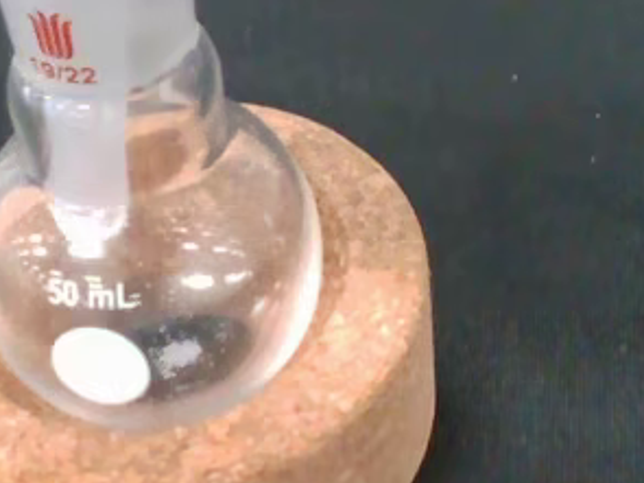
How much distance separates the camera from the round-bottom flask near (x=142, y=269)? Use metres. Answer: Approx. 0.163 m.
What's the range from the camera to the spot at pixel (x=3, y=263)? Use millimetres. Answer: Approx. 171 mm.
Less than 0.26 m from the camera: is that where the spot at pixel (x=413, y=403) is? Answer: Yes.
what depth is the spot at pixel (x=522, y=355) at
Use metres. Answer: Approx. 0.211 m.
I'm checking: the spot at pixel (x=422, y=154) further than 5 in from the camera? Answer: Yes.
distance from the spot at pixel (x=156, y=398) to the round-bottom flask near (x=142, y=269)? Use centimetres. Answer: Approx. 1.7 cm.
